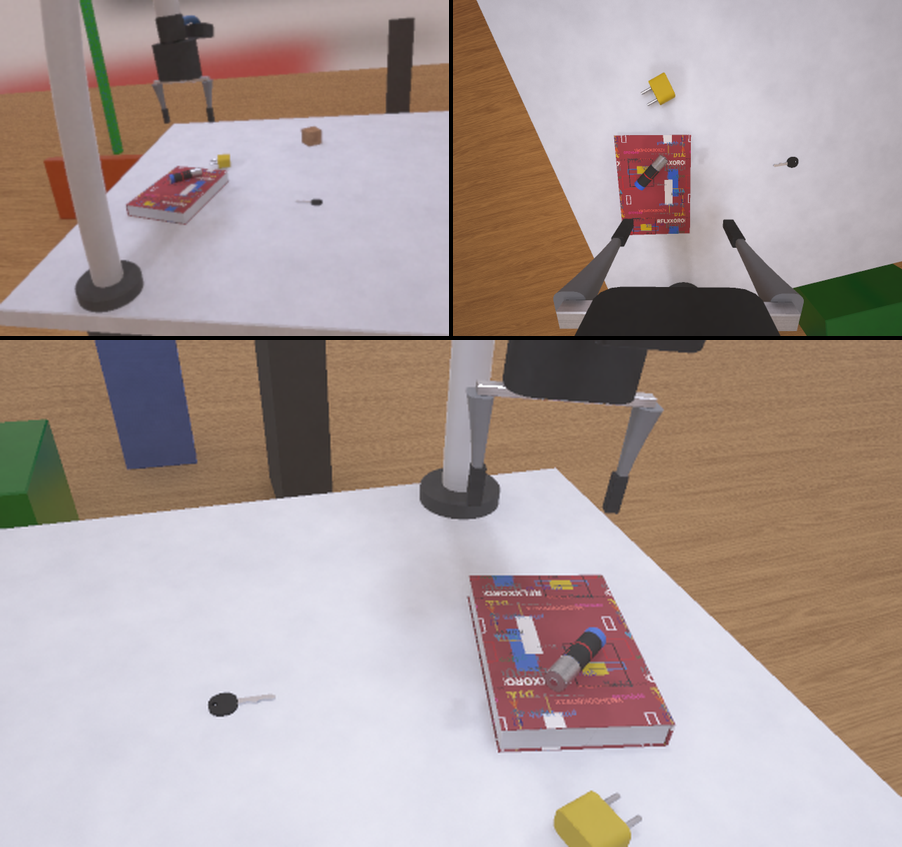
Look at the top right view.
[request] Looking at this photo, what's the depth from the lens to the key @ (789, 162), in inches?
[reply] The key @ (789, 162) sits about 11 in away.
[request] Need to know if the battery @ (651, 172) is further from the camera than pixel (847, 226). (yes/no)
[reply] no
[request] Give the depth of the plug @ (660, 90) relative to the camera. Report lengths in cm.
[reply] Somewhere near 24 cm.
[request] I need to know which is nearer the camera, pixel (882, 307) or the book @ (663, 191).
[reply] The book @ (663, 191), it seems.
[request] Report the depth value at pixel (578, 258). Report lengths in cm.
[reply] Pixel (578, 258) sits about 111 cm away.
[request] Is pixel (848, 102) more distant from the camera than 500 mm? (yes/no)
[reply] no
